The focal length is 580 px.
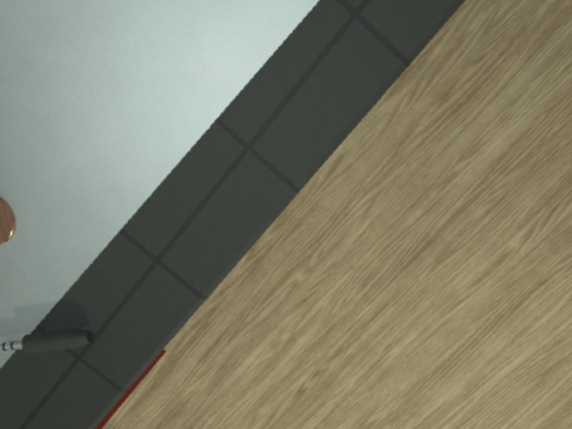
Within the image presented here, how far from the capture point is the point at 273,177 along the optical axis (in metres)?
0.205

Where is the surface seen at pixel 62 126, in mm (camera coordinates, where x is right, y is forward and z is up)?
(-76, 214, 30)

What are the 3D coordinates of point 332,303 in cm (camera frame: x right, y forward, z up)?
(8.7, 106.9, -16.6)

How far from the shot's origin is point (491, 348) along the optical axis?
103.2 centimetres

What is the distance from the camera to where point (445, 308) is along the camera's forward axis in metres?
1.031

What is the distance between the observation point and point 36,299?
23.2 centimetres

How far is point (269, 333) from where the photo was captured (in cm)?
110.7

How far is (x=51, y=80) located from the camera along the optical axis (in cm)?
21.1

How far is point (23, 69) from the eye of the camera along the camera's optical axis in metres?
0.212

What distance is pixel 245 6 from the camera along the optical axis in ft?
0.633

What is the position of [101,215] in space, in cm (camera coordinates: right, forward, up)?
(-6.6, 21.9, -0.1)

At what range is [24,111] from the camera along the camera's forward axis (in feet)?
0.705
